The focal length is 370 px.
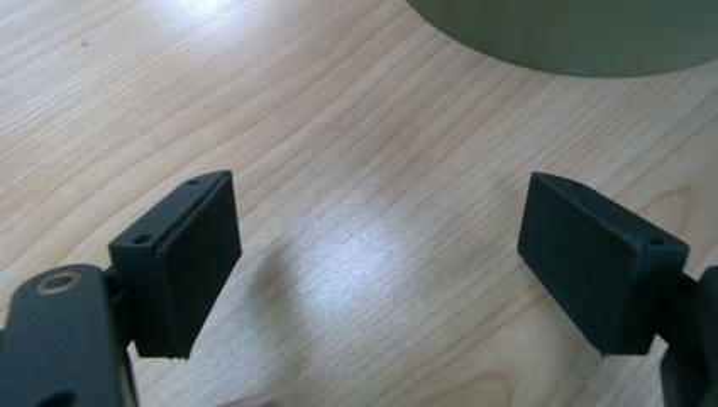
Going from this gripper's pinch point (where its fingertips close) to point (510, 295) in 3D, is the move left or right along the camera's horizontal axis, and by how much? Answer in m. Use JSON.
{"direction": "right", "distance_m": 0.037}

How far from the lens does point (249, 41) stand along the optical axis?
0.156 metres

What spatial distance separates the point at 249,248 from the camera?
0.378ft

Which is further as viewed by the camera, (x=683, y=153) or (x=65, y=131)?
(x=65, y=131)

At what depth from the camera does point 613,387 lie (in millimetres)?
90

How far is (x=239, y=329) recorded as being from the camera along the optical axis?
105mm

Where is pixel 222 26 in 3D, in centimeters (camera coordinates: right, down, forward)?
(-6.1, -7.9, 16.2)

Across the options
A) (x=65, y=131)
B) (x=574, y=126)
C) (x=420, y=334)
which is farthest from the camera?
(x=65, y=131)

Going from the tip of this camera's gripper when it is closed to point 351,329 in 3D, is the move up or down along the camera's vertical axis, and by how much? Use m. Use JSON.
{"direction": "down", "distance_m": 0.040}

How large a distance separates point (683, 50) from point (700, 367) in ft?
0.364

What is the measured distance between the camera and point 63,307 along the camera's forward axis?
58 mm

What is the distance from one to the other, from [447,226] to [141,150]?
0.375ft

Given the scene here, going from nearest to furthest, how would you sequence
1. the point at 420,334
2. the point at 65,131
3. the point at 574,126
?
1. the point at 420,334
2. the point at 574,126
3. the point at 65,131

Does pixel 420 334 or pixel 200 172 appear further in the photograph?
pixel 200 172

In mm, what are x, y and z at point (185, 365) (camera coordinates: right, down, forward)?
(-48, 45, 102)

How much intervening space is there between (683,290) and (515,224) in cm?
4.8

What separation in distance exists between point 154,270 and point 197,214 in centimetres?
1.5

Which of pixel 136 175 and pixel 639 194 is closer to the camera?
pixel 639 194

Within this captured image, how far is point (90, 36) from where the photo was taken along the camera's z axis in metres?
0.168

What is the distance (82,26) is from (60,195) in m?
0.093

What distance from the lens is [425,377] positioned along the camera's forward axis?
0.095 metres

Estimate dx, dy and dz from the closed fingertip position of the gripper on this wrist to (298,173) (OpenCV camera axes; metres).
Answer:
(-0.025, -0.005, 0.018)

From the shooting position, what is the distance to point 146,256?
6.5 centimetres

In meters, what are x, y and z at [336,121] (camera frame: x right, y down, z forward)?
(-0.008, -0.030, 0.133)

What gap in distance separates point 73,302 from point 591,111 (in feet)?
0.490

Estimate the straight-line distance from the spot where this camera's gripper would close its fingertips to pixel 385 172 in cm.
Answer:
1.6

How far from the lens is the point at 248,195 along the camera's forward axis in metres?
0.124
